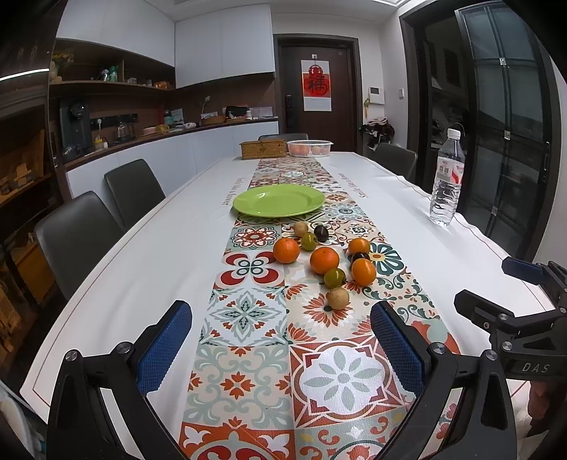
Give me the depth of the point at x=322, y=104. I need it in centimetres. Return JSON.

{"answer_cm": 218.1}

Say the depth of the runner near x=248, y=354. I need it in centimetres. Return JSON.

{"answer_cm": 19.9}

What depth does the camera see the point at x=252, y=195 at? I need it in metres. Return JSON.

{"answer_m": 0.564}

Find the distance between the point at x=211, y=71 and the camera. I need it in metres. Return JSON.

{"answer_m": 1.566}

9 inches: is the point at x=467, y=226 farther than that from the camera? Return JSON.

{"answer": true}

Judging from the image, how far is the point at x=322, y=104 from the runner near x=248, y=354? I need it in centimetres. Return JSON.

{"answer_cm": 267.8}

